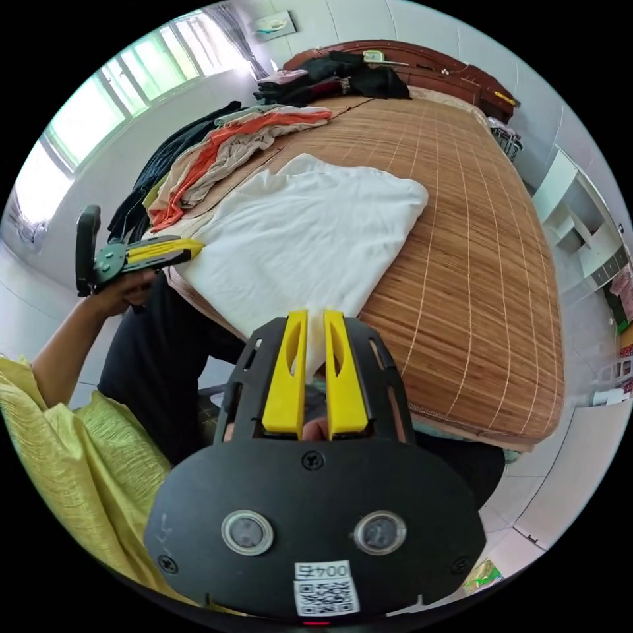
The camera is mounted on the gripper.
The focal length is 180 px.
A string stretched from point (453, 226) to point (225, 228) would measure 0.448 metres.
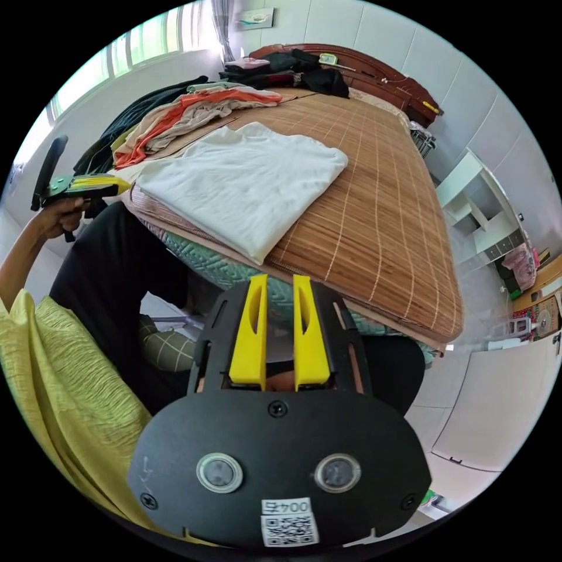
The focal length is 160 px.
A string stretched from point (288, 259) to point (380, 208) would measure 0.295 metres.
